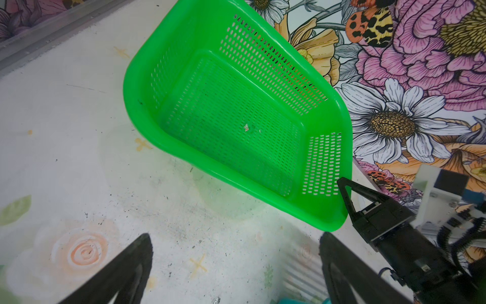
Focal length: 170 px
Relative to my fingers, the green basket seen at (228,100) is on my left.
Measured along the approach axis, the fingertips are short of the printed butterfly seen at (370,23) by 33 centimetres.
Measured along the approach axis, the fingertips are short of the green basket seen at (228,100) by 27 centimetres.
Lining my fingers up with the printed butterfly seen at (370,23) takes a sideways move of 27 centimetres to the right.
